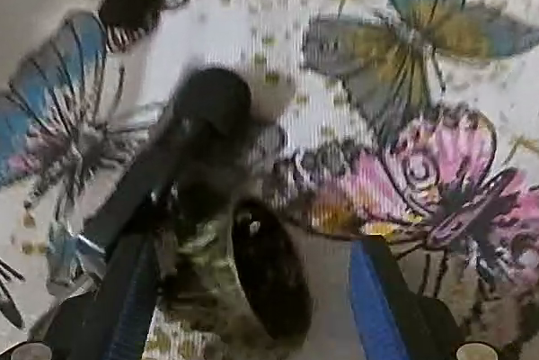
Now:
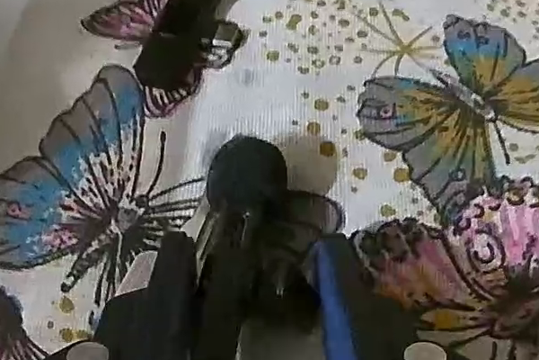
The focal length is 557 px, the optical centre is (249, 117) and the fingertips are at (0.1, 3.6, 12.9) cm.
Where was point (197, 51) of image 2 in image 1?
out of view
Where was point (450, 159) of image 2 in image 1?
[388, 87]
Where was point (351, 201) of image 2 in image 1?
[293, 123]
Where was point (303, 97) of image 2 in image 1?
[251, 34]
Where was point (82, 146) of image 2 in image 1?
[48, 81]
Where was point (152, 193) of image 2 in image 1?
[110, 119]
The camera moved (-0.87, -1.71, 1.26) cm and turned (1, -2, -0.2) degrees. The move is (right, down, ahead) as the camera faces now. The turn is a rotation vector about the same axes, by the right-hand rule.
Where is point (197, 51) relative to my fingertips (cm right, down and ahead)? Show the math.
In image 1: out of view, so can't triangulate
Depth ≈ 17.2 cm
Right of the camera = (x - centre x) · depth / focal length = (197 - 249) · 17.2 / 557 = -1.6 cm
Down from the camera = (y - centre y) · depth / focal length = (51 - 117) · 17.2 / 557 = -2.0 cm
From the fingertips = (right, down, depth) - fingertips = (-1.6, -2.0, 17.2) - (0.1, 3.6, 12.9) = (-1.7, -5.6, 4.3) cm
Between the fingers? no
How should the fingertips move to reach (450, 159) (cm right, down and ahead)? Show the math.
In image 1: (388, 87)
Lens distortion: small
Corrected for the turn = (388, 87) rotated by (-1, 2, 0.2) degrees = (409, 97)
Disparity in y = 97 - 159 = -62 px
Pixels from centre = 97 - 117 = -20 px
Depth = (focal length · move down - pixels from centre · move ahead) / disparity = (557 · (-1.71) - (-20) · 1.26) / (-62) = (-952.47 - (-25.2)) / (-62) = -927.27 / (-62) = 15.0 cm
Right of the camera ≈ 5.7 cm
Down from the camera ≈ 1.2 cm
From the fingertips = (right, down, depth) - fingertips = (5.7, 1.2, 15.0) - (0.1, 3.6, 12.9) = (5.6, -2.4, 2.1) cm
Between the fingers? no
